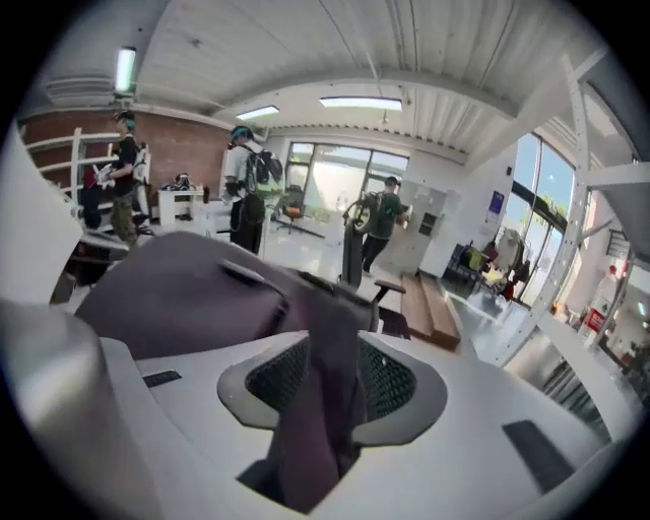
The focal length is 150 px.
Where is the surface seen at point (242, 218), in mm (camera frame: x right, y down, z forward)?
(-824, -367, 1258)

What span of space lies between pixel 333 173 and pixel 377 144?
134.1 centimetres

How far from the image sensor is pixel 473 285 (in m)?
2.50

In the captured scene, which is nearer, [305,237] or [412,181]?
[412,181]

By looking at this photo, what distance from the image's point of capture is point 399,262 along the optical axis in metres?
2.99

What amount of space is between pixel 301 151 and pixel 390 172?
271.3cm

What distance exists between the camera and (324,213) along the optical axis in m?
4.16

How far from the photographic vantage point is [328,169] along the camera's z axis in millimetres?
3858

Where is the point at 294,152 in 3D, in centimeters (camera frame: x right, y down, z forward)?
(-118.7, -327.5, 410.1)

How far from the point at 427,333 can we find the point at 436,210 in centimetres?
226.4

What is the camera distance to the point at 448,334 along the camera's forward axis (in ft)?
4.22

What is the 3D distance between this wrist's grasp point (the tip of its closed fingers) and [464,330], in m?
2.00

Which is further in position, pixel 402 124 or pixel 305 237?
pixel 305 237

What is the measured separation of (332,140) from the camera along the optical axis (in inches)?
135.93

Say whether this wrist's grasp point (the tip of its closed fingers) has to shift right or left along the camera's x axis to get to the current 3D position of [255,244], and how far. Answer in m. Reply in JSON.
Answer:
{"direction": "left", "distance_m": 0.798}

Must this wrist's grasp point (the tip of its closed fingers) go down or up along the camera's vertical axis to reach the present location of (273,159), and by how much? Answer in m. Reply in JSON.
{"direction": "up", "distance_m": 0.902}

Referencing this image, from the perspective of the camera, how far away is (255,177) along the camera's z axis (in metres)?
1.10

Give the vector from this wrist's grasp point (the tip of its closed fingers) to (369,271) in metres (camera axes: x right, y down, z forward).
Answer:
(0.664, 0.175, 2.592)

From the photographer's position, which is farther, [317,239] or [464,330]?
[317,239]

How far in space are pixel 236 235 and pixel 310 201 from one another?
331.7 cm

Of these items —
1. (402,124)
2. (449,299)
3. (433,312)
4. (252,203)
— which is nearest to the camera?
(252,203)

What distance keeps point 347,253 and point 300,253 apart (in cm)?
238.2

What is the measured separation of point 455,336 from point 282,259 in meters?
2.59

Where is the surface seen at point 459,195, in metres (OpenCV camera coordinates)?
(2.419, -1.212, 2.303)

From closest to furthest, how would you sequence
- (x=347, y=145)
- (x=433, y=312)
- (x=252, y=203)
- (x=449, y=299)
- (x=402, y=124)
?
(x=252, y=203), (x=433, y=312), (x=449, y=299), (x=402, y=124), (x=347, y=145)

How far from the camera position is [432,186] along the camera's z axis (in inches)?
105.90

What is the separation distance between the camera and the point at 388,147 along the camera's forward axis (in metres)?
2.97
